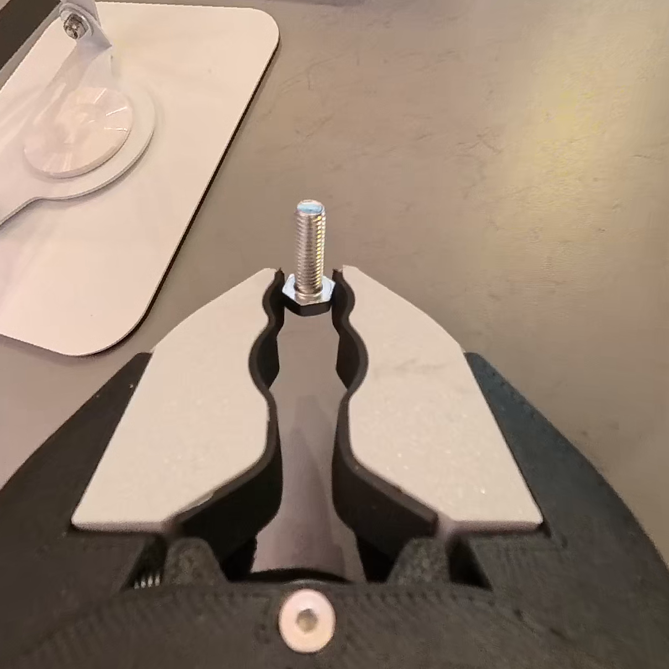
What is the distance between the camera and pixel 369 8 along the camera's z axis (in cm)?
24.7

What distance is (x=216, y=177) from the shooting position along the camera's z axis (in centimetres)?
21.8

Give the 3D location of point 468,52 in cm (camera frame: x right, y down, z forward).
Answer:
(6.7, -14.7, 22.6)

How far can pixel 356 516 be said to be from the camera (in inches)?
3.00

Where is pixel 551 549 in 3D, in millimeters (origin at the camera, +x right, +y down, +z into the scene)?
(29, 28, 63)

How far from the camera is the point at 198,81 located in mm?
240

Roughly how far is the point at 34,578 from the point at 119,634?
1.7 centimetres

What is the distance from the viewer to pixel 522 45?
223mm

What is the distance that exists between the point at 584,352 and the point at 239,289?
12.8cm

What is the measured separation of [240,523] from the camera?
7.2 centimetres

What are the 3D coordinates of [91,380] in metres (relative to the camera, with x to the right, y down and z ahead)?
(-0.106, 0.019, 0.187)

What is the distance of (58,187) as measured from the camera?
0.218 metres

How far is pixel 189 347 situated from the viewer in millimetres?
93

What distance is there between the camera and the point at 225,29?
0.253 meters
